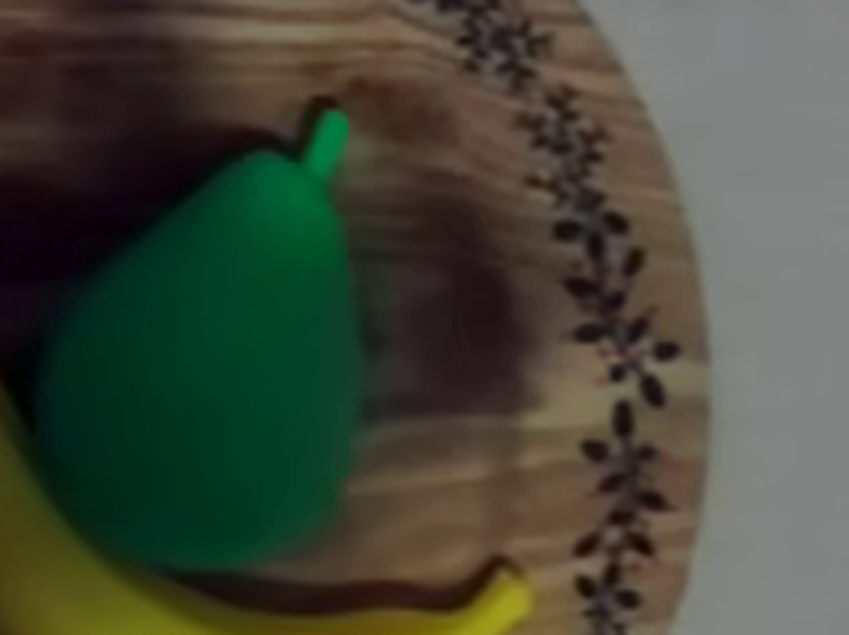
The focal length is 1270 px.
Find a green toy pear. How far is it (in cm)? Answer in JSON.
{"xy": [200, 379], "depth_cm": 23.5}
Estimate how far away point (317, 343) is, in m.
0.241
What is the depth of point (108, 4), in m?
0.257
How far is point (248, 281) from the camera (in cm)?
23.6
